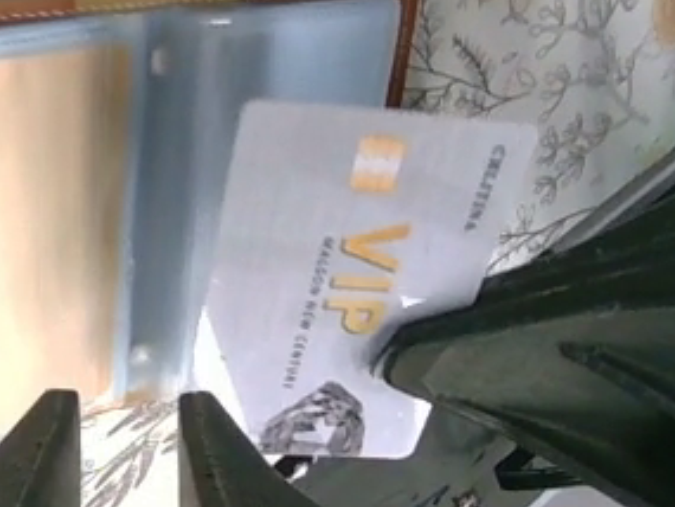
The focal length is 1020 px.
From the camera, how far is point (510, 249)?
0.355m

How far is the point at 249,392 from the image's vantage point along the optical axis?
0.213 m

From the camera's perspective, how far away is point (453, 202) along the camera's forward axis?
198 mm

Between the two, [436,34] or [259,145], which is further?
[436,34]

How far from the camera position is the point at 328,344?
0.210m

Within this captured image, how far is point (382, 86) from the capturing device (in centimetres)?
25.9

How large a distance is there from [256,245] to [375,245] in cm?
2.3

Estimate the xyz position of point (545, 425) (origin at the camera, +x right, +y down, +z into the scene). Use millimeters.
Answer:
(42, 36, 224)

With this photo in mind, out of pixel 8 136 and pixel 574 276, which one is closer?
pixel 8 136

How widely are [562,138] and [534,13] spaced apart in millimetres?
54

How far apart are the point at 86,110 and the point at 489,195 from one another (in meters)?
0.080

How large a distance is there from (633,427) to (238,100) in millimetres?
108

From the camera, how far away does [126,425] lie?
0.854 feet

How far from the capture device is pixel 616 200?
39.4 cm

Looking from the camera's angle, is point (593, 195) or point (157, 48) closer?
point (157, 48)

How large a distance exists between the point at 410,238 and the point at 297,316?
27mm

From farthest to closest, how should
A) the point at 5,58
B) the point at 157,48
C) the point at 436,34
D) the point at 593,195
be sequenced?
the point at 593,195
the point at 436,34
the point at 157,48
the point at 5,58

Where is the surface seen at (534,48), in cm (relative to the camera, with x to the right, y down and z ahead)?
(5.6, -6.1, 31.7)

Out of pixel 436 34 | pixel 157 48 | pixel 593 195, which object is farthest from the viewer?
pixel 593 195

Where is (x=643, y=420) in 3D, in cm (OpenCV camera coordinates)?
(6.2, 3.5, 22.5)

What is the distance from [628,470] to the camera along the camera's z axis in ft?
0.748

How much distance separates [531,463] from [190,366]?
0.183m

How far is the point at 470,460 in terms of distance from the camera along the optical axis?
389mm
